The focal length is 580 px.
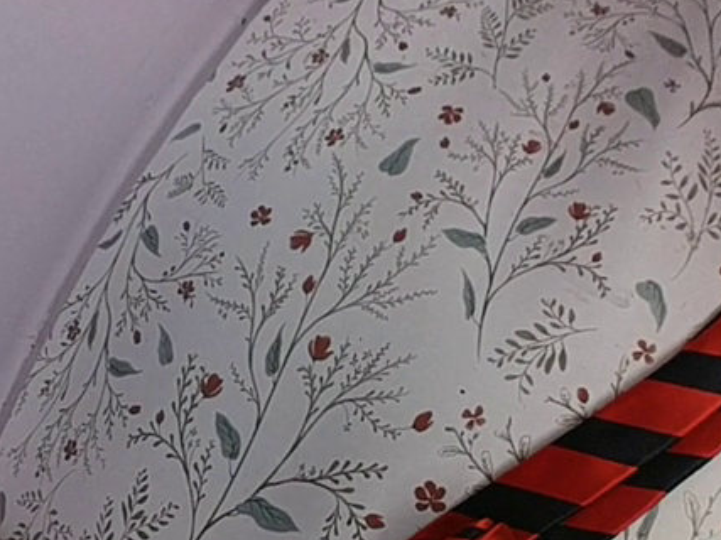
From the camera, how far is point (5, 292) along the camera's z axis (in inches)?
15.70

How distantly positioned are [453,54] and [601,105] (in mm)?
114

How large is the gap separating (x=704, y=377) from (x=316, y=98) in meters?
0.317

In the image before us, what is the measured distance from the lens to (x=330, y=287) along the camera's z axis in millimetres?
338

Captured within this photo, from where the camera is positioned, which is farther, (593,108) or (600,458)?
(593,108)

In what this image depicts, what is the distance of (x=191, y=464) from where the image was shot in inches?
12.58

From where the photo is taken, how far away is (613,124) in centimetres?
32.1

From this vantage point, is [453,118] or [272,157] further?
[272,157]

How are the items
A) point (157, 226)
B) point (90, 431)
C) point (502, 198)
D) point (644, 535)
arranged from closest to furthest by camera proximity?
point (644, 535)
point (502, 198)
point (90, 431)
point (157, 226)

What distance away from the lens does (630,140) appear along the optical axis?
313 mm

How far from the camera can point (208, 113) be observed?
17.74 inches

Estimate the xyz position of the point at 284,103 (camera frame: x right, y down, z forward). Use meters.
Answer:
(-0.057, -0.126, 0.423)

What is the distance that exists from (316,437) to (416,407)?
0.188ft

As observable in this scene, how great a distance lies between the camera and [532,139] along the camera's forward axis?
335 millimetres

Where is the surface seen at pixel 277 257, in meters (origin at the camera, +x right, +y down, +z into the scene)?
(-0.052, -0.008, 0.362)

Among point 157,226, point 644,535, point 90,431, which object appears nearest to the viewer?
point 644,535

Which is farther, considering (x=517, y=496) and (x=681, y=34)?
(x=681, y=34)

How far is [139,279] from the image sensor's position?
39.8cm

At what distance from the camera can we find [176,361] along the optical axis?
0.355 m

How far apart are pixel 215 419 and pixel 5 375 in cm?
22.4

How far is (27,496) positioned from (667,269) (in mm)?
448

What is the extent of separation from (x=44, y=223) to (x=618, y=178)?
41.4cm

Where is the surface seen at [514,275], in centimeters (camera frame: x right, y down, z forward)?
(8.3, 0.3, 30.3)
